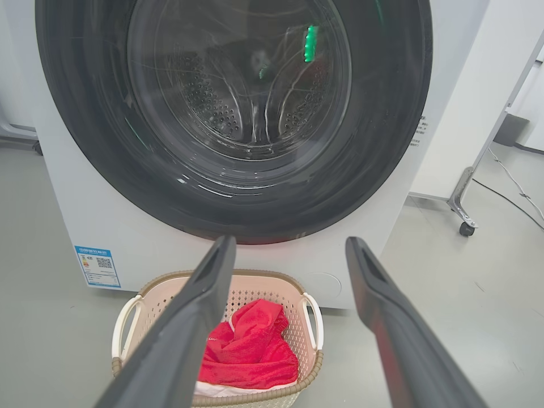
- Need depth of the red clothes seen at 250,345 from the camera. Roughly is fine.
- 38 centimeters
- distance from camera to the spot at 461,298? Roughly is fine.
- 74 centimeters
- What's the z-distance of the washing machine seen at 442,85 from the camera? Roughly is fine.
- 33 centimeters
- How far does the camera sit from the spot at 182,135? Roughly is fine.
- 39 centimeters
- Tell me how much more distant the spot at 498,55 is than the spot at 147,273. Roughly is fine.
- 25 centimeters
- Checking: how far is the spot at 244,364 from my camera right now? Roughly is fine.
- 37 centimeters
